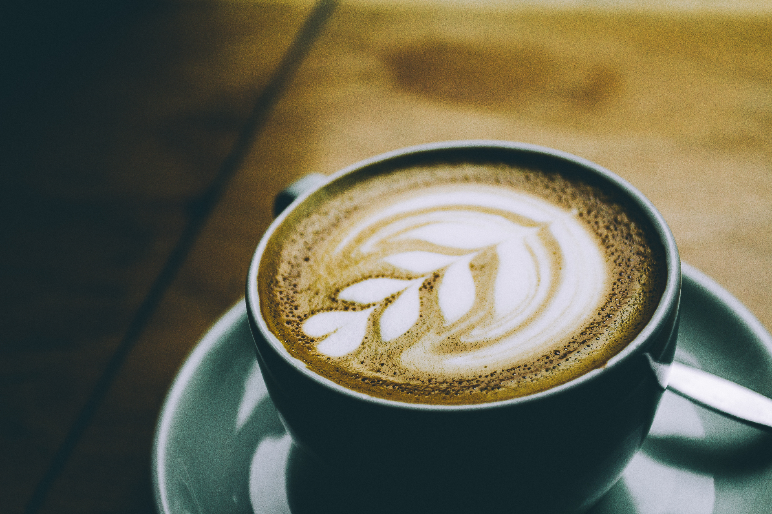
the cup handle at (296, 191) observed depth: 22.4 centimeters
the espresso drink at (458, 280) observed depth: 19.4 centimeters
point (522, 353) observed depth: 17.6 centimeters
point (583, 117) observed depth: 30.7 centimeters
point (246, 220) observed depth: 27.9 centimeters
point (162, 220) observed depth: 29.0 centimeters
